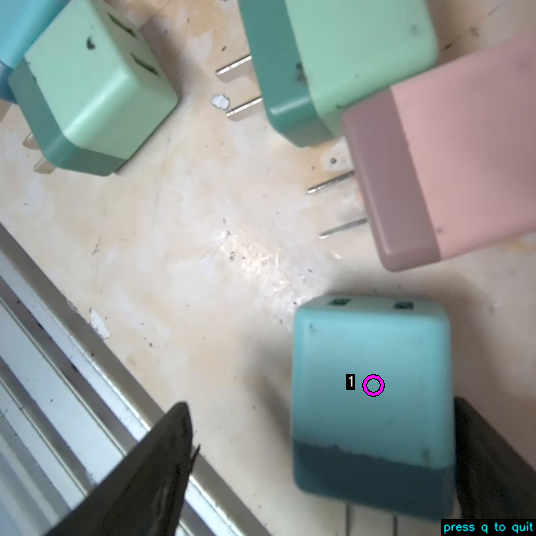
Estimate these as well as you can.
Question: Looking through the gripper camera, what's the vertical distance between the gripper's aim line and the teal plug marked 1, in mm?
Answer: 20 millimetres up

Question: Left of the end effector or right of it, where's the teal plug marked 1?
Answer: Right

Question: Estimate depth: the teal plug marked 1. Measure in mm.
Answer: 82 millimetres

